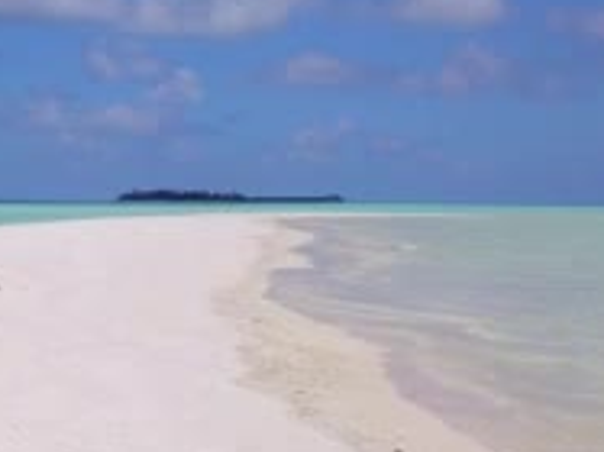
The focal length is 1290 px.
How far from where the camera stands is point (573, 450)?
358 inches

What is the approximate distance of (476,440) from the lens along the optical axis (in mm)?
9160

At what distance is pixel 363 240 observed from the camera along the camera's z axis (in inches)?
1947

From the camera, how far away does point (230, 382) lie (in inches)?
400

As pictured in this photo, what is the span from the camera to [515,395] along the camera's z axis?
11348mm

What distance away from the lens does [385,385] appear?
37.0 ft

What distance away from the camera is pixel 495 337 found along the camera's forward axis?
15866 mm
